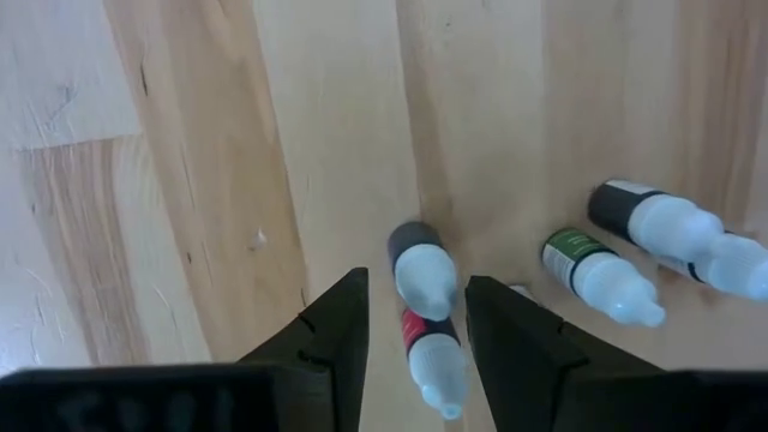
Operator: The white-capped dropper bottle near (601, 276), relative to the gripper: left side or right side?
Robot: I'd say right.
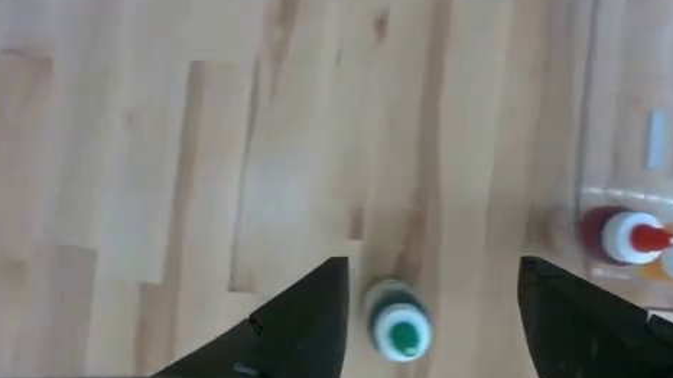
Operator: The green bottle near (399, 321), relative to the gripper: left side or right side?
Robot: I'd say left.
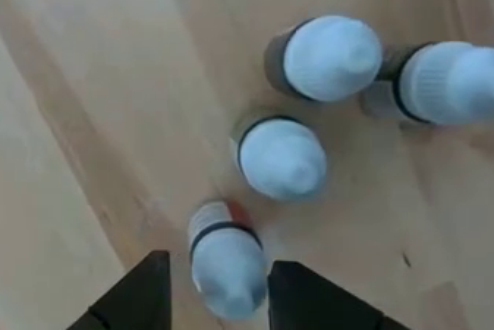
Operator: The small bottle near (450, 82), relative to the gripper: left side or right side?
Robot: I'd say right.
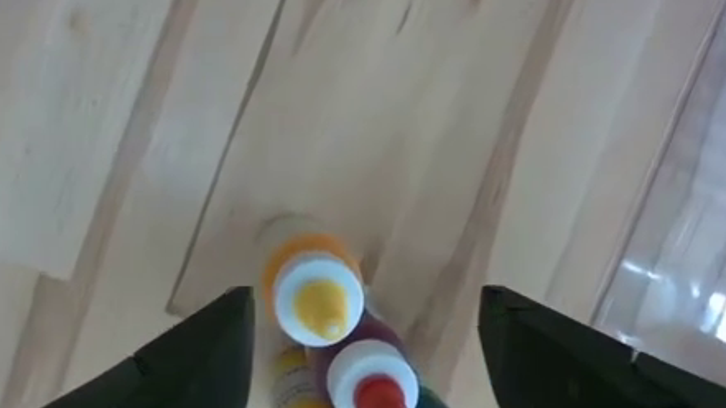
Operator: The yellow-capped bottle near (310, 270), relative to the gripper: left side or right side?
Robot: I'd say left.
